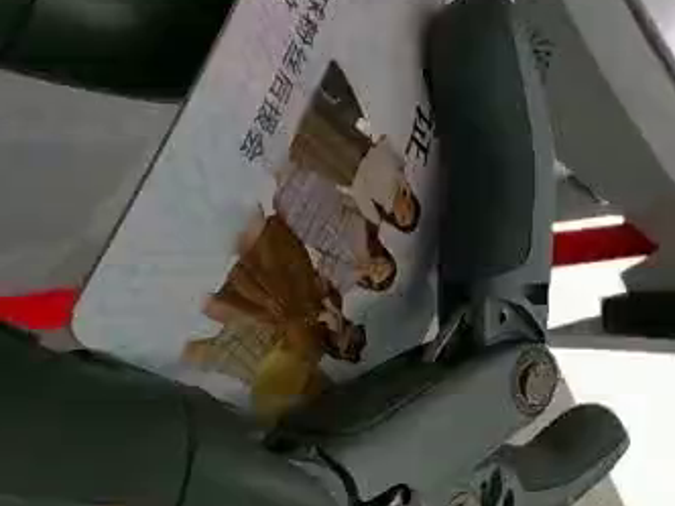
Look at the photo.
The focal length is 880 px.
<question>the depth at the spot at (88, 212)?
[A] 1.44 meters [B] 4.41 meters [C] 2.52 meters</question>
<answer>C</answer>
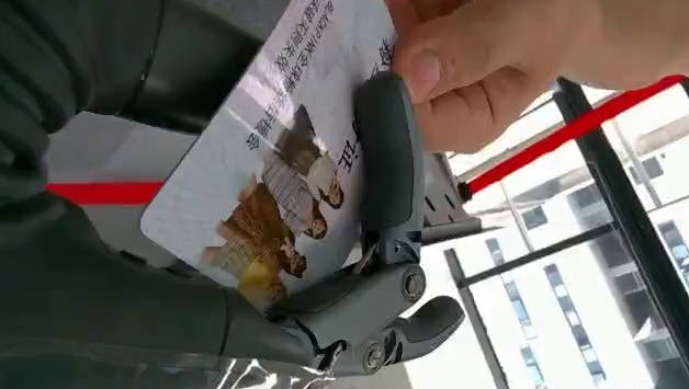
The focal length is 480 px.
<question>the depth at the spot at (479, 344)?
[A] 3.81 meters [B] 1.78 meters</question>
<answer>A</answer>
